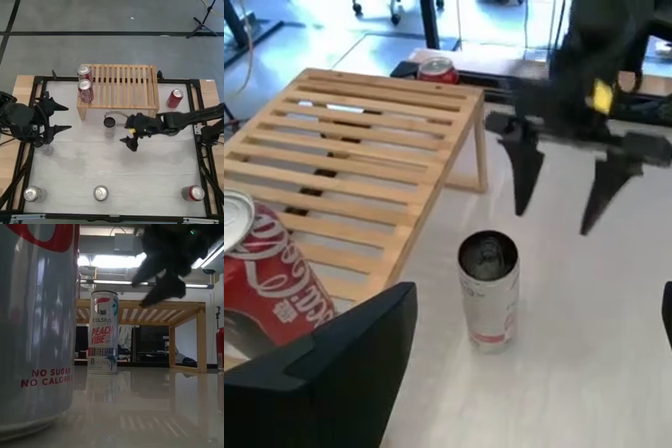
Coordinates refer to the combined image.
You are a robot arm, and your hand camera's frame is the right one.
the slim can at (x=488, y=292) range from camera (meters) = 0.356
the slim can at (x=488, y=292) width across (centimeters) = 5.1
